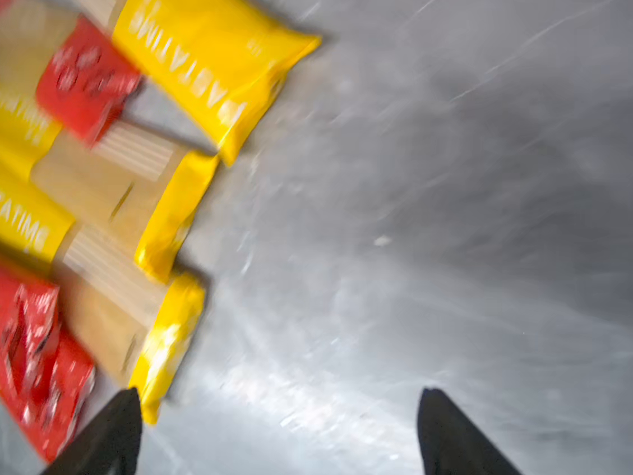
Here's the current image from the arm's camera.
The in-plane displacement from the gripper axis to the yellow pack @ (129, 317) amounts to 10 cm to the left and 10 cm down.
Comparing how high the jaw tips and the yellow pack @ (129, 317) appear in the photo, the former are lower.
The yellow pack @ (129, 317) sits 19 cm from the gripper's fingertips.
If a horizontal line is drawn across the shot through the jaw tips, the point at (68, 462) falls below it.
